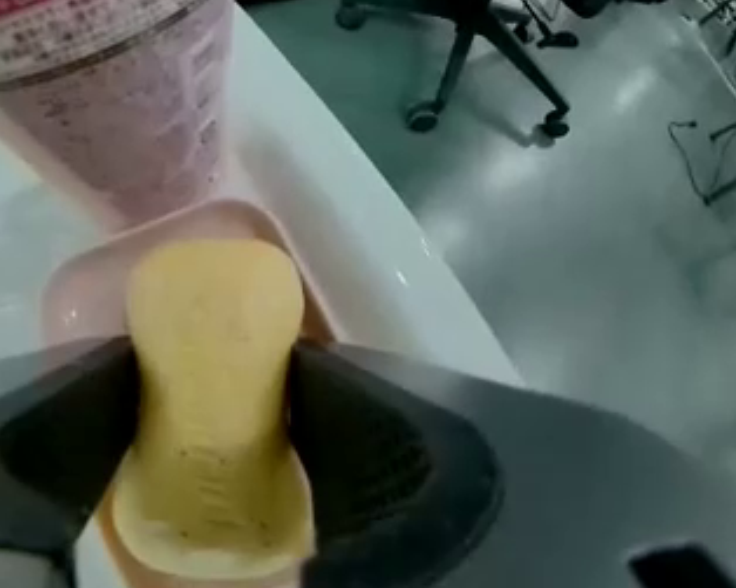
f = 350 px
Operator: The spot at (162,436) is how far from the camera? Use centimeters.
Robot: 8.5 cm
Operator: From this vantage point, how far off is the spot at (130,352)? Use centimeters.
Robot: 8.4 cm
Operator: the spot at (420,57) vs the spot at (139,401), which is further away
Robot: the spot at (420,57)
Operator: Does the spot at (298,10) appear deeper in the image than the spot at (535,104)?
Robot: nope
Operator: Compute the depth of the spot at (223,350) in camera coordinates. Use centimeters.
Robot: 8.9 cm
